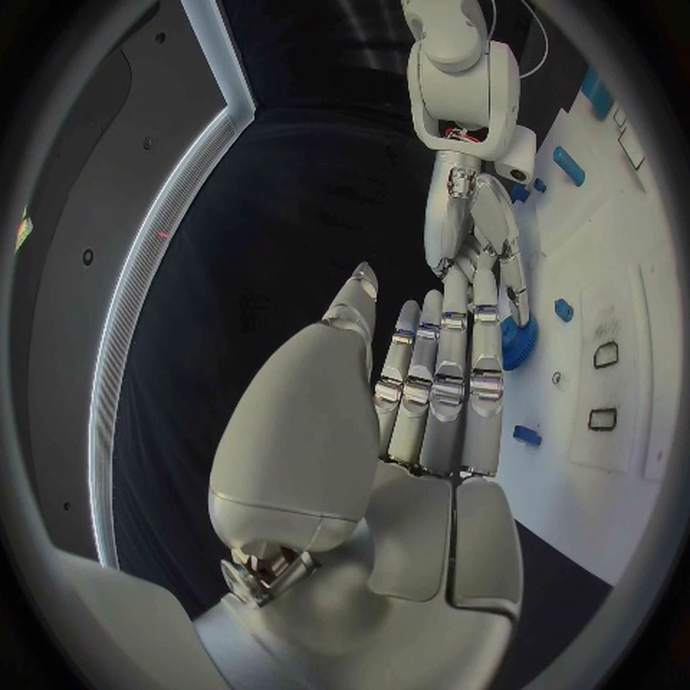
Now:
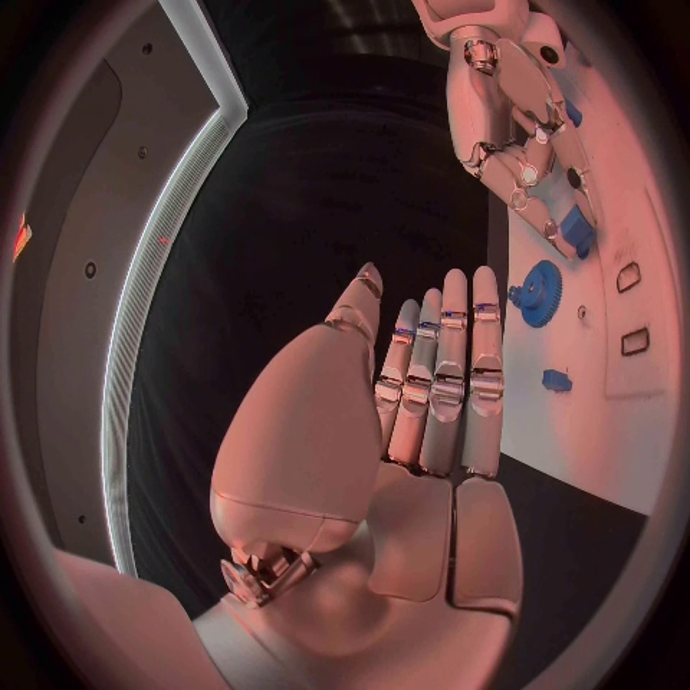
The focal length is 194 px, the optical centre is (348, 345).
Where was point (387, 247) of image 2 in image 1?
[381, 267]
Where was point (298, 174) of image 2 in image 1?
[299, 183]
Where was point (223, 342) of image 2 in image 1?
[216, 344]
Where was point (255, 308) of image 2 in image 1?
[249, 313]
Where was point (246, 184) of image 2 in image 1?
[248, 187]
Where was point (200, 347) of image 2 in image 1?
[193, 345]
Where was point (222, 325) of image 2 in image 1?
[216, 327]
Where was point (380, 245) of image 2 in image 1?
[375, 263]
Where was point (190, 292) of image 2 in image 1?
[186, 289]
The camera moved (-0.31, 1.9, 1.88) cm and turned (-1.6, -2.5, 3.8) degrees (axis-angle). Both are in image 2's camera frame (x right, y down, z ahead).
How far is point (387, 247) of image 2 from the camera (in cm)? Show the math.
In image 1: (381, 267)
Lens distortion: too large to triangulate
Estimated depth ~ 59.2 cm
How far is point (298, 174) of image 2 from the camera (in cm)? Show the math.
In image 1: (299, 183)
Lens distortion: too large to triangulate
Estimated depth ~ 73.0 cm
